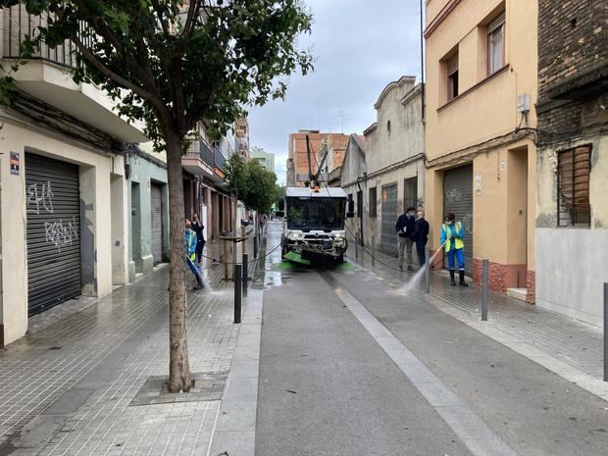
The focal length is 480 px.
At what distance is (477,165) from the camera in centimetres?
1135

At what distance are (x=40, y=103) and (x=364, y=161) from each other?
18.2 meters

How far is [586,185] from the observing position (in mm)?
7438

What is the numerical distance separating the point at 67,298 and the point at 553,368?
8.20m

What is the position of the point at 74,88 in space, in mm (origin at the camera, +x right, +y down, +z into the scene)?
(-3284, -1989, 6914)

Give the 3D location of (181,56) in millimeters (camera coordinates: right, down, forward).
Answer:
(-1199, -1685, 4754)

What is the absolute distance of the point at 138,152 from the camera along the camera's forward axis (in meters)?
12.6

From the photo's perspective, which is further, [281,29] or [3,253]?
[3,253]

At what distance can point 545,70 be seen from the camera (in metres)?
8.47

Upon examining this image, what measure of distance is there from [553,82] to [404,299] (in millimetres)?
4739

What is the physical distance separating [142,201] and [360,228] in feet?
46.8

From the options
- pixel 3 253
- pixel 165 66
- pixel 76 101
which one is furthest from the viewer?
pixel 76 101

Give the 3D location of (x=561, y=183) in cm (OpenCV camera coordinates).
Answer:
(428, -73, 805)

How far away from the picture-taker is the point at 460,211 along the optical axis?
13.0m

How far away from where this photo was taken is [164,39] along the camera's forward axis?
4.92 m

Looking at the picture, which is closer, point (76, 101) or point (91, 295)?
point (76, 101)

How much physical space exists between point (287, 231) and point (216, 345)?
8891mm

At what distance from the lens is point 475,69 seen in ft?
38.0

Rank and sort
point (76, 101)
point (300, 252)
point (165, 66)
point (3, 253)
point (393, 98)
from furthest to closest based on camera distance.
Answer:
point (393, 98) > point (300, 252) > point (76, 101) > point (3, 253) > point (165, 66)

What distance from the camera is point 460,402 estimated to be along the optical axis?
445cm

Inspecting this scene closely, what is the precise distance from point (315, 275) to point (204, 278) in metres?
3.09

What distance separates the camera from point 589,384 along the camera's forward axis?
15.9ft

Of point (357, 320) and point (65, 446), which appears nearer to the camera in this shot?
point (65, 446)
